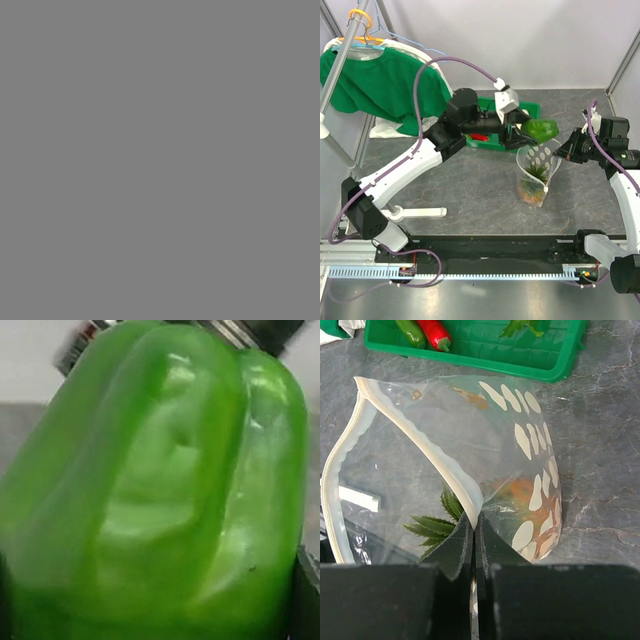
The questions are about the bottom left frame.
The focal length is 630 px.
In the real scene, the surface at <235, 484> and the surface at <11, 322> are separated by 626mm, point to point.
Of the pepper seen at <148, 528> and the surface at <11, 322>, nearest the camera position is the pepper seen at <148, 528>.
The distance between the lens and the surface at <148, 562> is 119mm.
The distance from the camera to the surface at <111, 598> comes out to 119mm.
A straight line from the surface at <132, 418> to the pepper seen at <148, 528> would be 21mm long.
The surface at <132, 418> is at a depth of 118mm.
